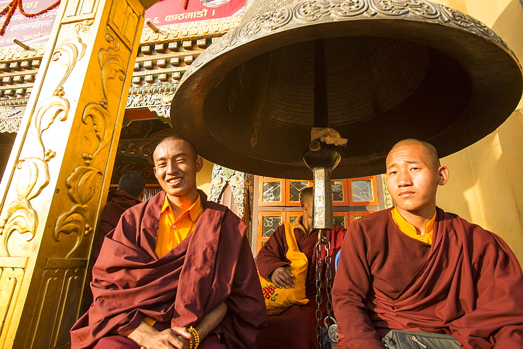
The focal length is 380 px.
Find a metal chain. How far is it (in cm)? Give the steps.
Location: (328, 280)
Endpoints: (325, 236), (329, 318)
Apparent size = sqrt((329 - 325)^2 + (318 - 236)^2) = 82 px
Physical size ≈ 37.5 cm
Depth = focal length * physical size / apparent size = 380 * 37.5 / 82 = 173.8 cm
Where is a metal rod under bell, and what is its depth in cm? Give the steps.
Location: (322, 199)
Endpoints: (321, 167), (323, 229)
Apparent size = sqrt((323 - 321)^2 + (229 - 167)^2) = 62 px
Physical size ≈ 29.5 cm
Depth = focal length * physical size / apparent size = 380 * 29.5 / 62 = 180.8 cm
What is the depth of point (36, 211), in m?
1.831
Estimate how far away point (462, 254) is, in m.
1.556
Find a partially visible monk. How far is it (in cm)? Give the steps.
Location: (120, 203)
Endpoints: (94, 255), (138, 173)
Apparent size = sqrt((138 - 94)^2 + (255 - 173)^2) = 93 px
Physical size ≈ 68.9 cm
Depth = focal length * physical size / apparent size = 380 * 68.9 / 93 = 281.5 cm
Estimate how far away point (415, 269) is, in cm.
159.2
